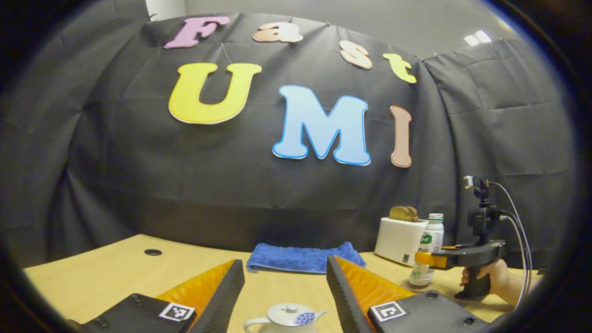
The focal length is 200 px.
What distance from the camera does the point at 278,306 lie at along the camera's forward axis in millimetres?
212

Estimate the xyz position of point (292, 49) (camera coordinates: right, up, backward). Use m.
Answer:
(-0.007, 0.626, -0.757)

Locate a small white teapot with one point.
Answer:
(287, 325)

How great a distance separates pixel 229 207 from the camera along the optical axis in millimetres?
602

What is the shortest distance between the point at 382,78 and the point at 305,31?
0.495 meters

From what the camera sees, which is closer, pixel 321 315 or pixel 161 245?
pixel 321 315

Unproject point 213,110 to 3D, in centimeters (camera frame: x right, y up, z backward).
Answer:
(-29.1, 23.2, -62.8)

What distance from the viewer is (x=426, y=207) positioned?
772mm

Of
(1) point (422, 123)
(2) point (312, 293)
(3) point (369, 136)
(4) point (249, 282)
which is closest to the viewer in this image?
(2) point (312, 293)

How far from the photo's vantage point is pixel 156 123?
0.569 metres

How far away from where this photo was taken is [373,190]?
71.9cm

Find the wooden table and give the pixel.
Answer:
(93, 276)

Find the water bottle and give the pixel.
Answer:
(429, 249)

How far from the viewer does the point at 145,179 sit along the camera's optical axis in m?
0.540

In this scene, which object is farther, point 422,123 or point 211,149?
point 422,123

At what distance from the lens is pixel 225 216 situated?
1.967ft

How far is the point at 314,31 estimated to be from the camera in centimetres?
81.5

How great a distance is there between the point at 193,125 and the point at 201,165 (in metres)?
0.171

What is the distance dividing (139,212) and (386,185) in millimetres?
979

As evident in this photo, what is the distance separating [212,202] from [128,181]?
1.177 ft
